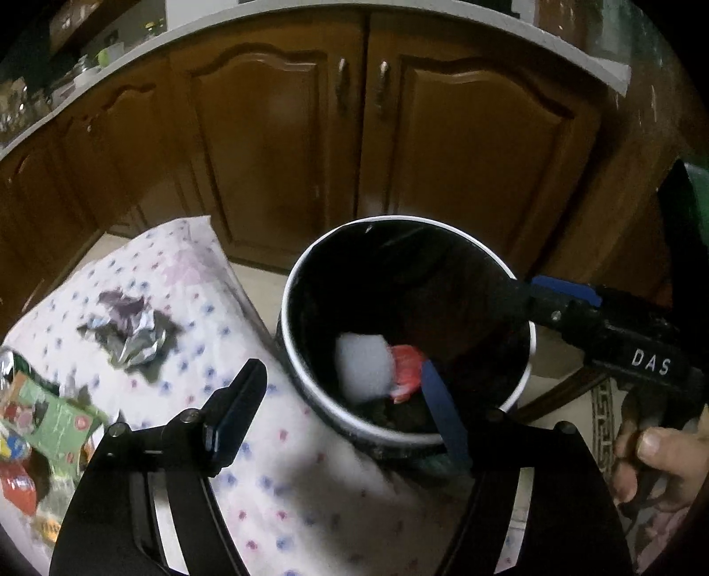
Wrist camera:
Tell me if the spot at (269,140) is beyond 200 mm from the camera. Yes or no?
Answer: Yes
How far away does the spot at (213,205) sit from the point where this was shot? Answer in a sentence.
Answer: In this image, the depth of the spot at (213,205) is roughly 694 mm.
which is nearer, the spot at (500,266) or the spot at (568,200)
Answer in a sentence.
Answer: Of the spot at (500,266) and the spot at (568,200), nearest the camera position is the spot at (500,266).
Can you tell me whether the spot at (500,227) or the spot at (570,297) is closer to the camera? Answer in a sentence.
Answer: Of the spot at (500,227) and the spot at (570,297), nearest the camera position is the spot at (570,297).
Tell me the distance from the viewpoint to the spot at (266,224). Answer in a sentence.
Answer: From the viewpoint of this photo, the spot at (266,224) is 705 mm away.
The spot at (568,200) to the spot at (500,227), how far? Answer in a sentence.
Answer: Measured point to point, the spot at (568,200) and the spot at (500,227) are 175 mm apart.
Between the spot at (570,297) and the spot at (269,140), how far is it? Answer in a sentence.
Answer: In the real scene, the spot at (269,140) and the spot at (570,297) are separated by 583 mm, point to point.
